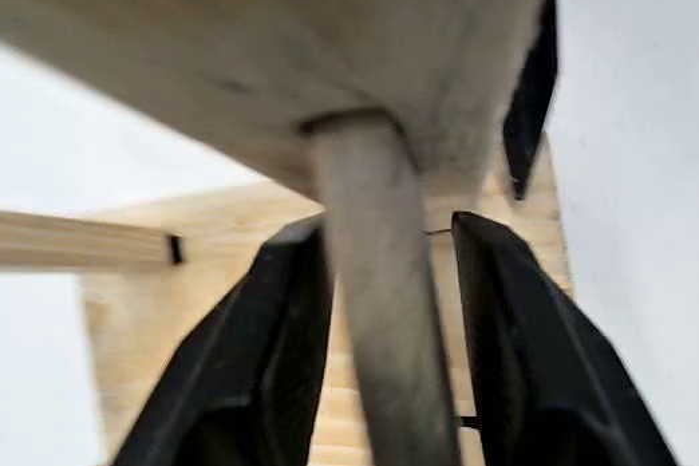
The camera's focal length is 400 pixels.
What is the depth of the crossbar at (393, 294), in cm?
6.5
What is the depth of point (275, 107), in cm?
6.0
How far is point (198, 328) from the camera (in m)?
0.060
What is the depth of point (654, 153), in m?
0.176
